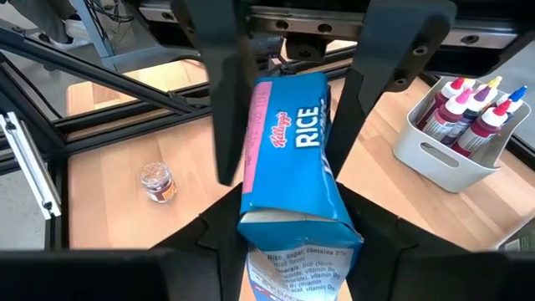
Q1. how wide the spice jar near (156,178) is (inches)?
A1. 1.5 in

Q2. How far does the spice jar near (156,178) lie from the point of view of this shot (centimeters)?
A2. 37.1 cm

